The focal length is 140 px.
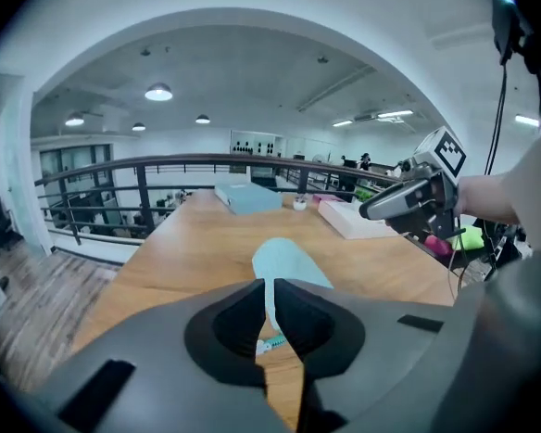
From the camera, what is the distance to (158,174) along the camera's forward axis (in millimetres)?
5543

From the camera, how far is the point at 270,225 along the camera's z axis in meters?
0.505

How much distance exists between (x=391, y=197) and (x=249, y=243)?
34.5 cm

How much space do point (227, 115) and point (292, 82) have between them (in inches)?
119.09

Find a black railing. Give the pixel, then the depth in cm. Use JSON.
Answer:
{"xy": [157, 164], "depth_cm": 80.9}

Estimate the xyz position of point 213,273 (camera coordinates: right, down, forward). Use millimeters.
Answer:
(-122, 124, 278)

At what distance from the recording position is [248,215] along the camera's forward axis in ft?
1.846

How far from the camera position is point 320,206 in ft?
2.137

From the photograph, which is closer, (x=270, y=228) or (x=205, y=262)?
(x=205, y=262)

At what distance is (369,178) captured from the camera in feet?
3.769

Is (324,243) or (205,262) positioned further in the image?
(324,243)

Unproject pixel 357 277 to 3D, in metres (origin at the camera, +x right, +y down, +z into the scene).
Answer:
(0.212, 0.152, 0.300)

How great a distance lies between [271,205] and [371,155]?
6580 millimetres

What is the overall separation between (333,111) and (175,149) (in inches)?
284.17

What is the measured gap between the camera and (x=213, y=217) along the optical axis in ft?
1.693

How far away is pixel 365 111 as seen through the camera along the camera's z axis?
12.801 ft

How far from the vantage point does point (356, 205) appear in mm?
551

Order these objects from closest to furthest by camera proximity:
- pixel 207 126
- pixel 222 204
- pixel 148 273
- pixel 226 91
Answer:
pixel 148 273
pixel 222 204
pixel 226 91
pixel 207 126
